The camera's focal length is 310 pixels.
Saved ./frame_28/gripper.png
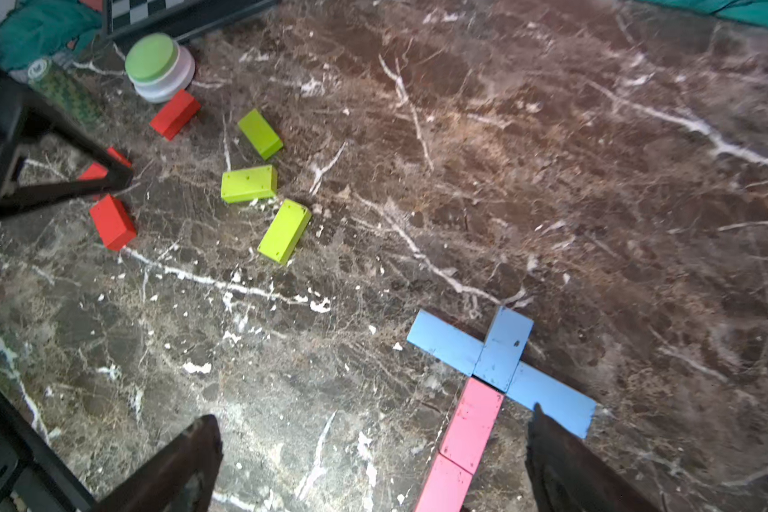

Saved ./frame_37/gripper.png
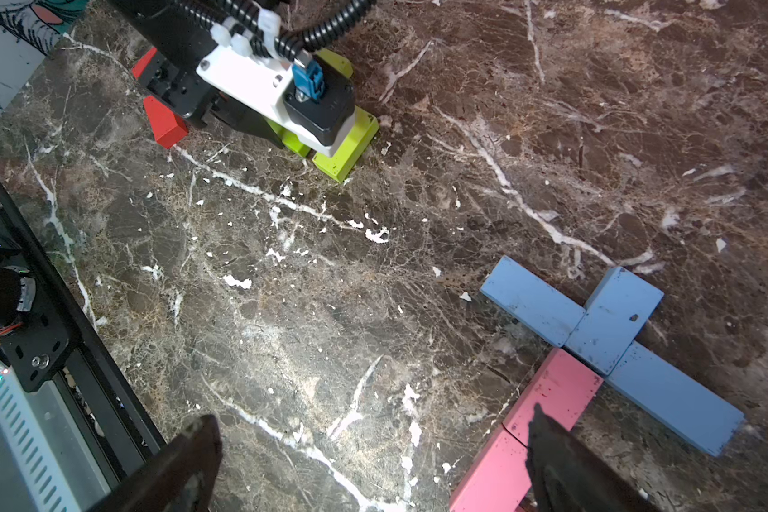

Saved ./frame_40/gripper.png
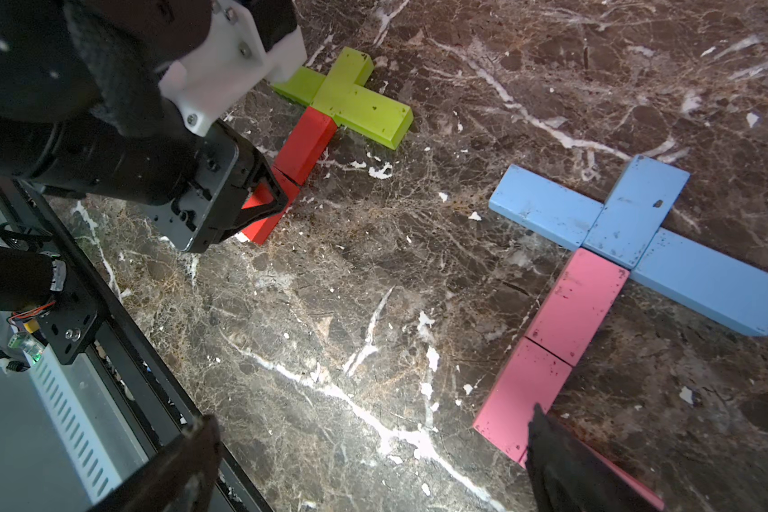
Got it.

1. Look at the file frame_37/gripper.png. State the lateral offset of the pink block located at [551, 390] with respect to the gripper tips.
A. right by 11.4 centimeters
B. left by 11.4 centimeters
A.
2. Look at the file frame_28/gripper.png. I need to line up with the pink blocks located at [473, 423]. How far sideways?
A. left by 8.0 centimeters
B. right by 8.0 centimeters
B.
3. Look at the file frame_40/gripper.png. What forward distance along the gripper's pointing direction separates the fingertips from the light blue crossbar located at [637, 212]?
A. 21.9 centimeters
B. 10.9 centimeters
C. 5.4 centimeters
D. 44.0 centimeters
B.
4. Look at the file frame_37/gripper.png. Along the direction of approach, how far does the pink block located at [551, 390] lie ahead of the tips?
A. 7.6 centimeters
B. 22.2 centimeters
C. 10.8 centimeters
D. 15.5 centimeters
A.
